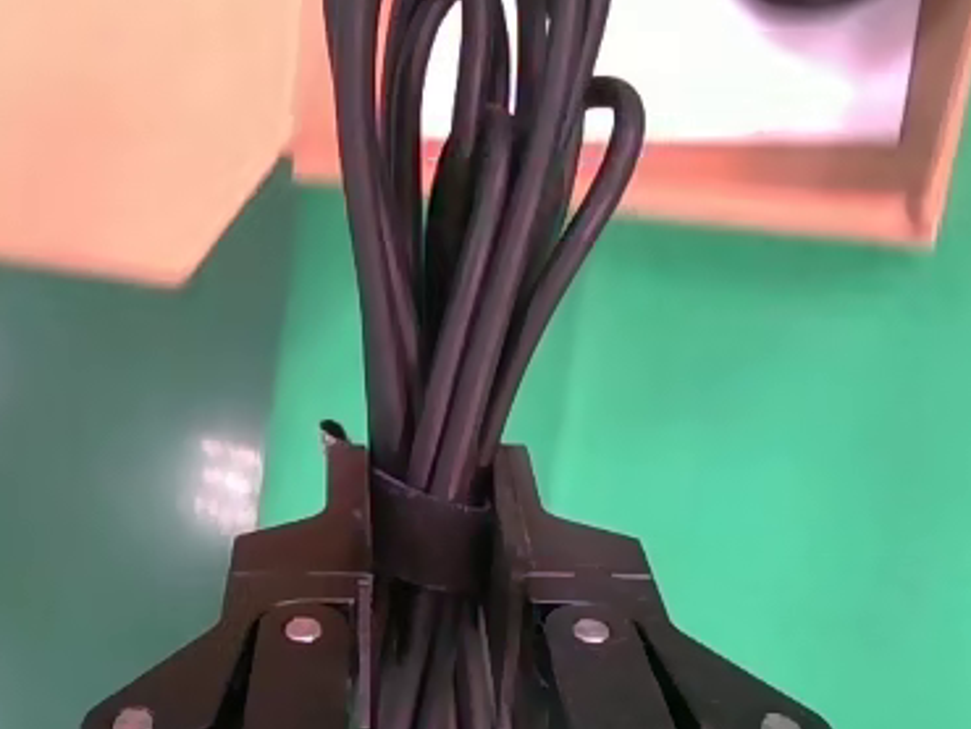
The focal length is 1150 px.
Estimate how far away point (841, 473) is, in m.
0.311
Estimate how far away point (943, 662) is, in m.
0.308
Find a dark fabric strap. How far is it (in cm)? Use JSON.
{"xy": [431, 531], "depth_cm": 15.4}
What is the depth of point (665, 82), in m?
0.316
